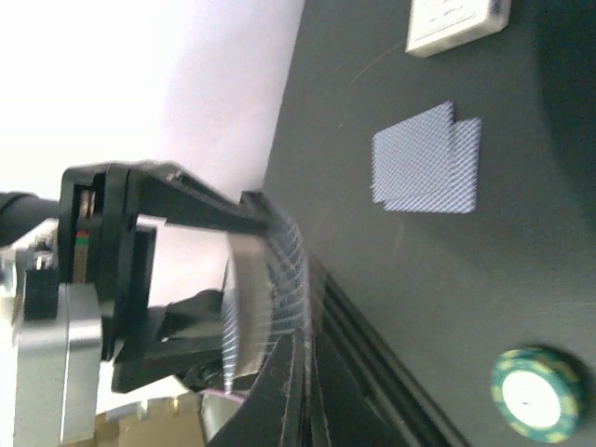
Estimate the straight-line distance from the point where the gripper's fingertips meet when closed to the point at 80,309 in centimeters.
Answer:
7.4

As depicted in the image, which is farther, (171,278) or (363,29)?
(171,278)

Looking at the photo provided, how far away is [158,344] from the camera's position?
0.596ft

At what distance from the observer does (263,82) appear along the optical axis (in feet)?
1.858

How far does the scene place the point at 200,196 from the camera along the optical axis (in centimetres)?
16.8

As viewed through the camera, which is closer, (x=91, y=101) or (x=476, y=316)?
(x=476, y=316)

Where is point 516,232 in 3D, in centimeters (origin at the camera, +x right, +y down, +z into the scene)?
(12.9, 0.4, 21.0)

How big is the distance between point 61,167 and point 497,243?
0.550 metres

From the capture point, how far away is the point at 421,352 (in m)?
0.271

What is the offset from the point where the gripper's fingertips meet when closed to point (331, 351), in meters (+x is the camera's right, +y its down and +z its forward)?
(0.005, -0.006, -0.018)

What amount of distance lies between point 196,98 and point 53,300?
48.4 centimetres

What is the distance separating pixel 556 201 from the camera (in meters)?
0.191

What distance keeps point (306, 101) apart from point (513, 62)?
265 mm

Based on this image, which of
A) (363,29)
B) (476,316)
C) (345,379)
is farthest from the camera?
(363,29)

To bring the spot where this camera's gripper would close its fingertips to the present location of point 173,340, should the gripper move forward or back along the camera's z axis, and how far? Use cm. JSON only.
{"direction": "forward", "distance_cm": 9.0}

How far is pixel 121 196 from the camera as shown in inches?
6.35

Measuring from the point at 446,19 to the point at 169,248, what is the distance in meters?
0.549

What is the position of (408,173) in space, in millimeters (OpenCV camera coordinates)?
(91, -41, 290)

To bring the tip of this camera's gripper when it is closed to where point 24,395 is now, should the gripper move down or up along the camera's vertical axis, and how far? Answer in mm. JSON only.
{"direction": "down", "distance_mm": 17}

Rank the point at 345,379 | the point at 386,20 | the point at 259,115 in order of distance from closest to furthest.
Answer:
1. the point at 345,379
2. the point at 386,20
3. the point at 259,115

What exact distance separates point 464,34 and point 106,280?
255 mm

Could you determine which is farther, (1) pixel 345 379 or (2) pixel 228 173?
(2) pixel 228 173

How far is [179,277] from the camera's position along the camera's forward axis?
0.681m

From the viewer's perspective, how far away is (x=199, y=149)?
578 millimetres

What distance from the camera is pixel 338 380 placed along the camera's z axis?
0.216 ft

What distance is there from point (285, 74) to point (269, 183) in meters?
0.181

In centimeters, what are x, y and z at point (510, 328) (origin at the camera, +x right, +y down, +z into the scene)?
(12.7, 6.1, 21.1)
